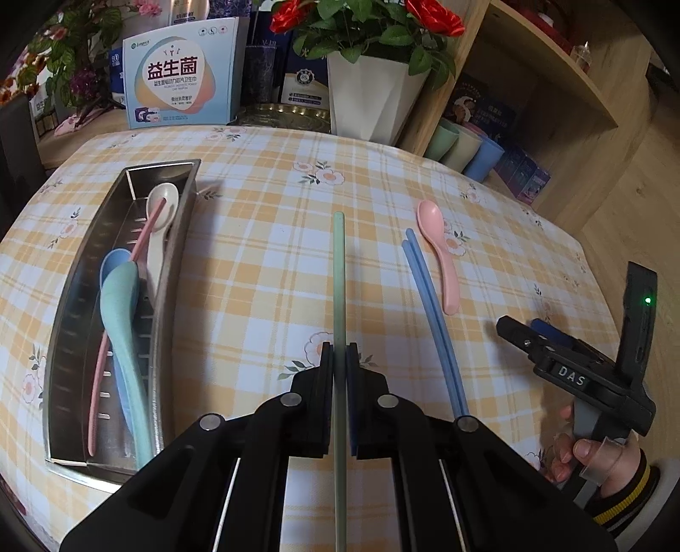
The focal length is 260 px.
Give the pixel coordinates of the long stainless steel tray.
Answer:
(80, 306)

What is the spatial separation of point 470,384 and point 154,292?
261 mm

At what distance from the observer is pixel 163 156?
28.7 cm

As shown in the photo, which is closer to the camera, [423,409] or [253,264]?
[423,409]

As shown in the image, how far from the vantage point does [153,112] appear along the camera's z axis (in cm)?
36.9

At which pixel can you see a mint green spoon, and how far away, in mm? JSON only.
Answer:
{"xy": [123, 323], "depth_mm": 121}

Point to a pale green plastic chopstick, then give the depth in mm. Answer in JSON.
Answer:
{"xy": [339, 272], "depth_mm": 155}

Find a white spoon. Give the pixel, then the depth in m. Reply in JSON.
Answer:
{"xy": [167, 193], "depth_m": 0.217}

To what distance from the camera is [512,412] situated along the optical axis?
182mm

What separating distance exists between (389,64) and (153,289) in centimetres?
39.6

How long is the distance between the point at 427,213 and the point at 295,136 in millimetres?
249

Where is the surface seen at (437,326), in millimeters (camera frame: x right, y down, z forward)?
(86, 38, 215)

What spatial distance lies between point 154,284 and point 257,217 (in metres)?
0.13

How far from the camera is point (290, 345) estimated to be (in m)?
0.18

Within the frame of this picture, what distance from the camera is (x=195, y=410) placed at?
13.6cm

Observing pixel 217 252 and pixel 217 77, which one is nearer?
pixel 217 252

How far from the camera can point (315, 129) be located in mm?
476

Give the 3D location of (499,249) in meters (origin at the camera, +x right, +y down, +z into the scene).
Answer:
(0.234, -0.048, 0.328)

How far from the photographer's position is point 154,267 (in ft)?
0.53

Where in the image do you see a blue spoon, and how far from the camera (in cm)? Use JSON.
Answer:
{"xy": [114, 261], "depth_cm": 15.4}

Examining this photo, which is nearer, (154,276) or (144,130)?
(154,276)

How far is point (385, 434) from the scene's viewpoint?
66mm
